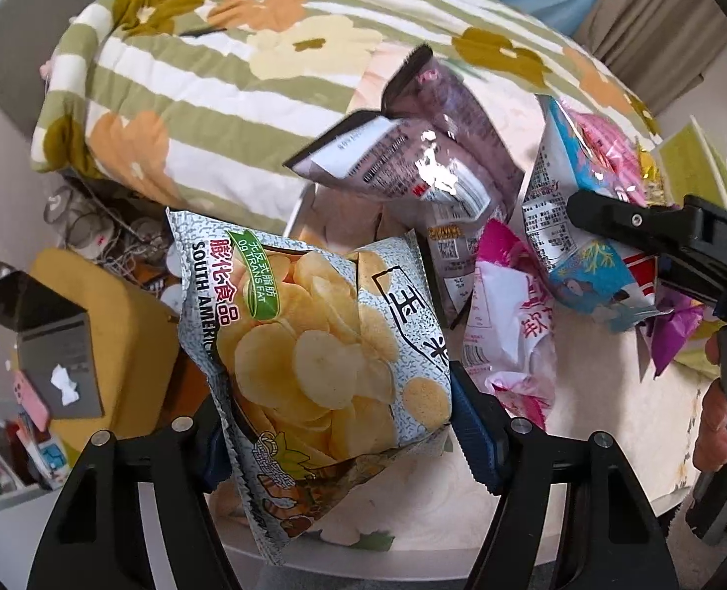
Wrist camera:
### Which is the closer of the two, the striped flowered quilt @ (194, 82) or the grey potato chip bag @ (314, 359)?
grey potato chip bag

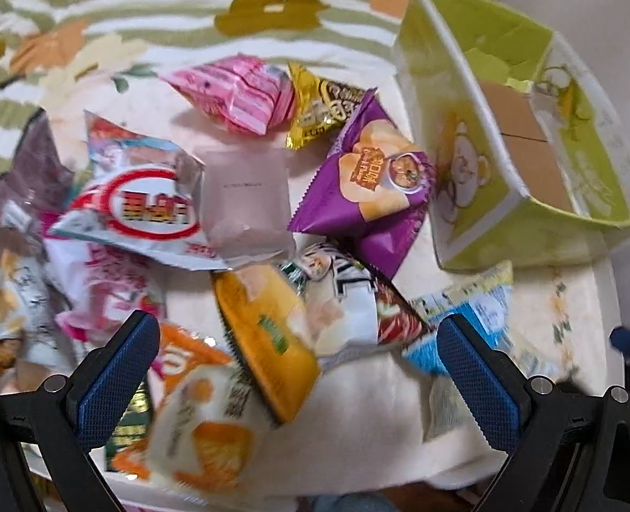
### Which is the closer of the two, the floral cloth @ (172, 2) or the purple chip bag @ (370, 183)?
purple chip bag

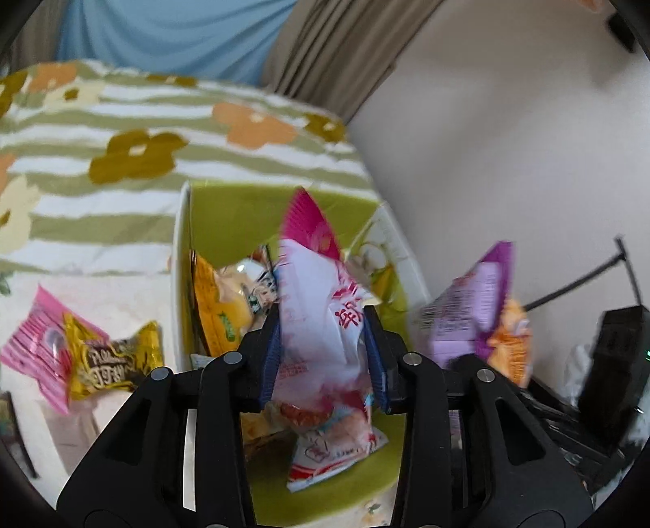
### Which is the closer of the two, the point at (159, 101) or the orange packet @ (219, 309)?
orange packet @ (219, 309)

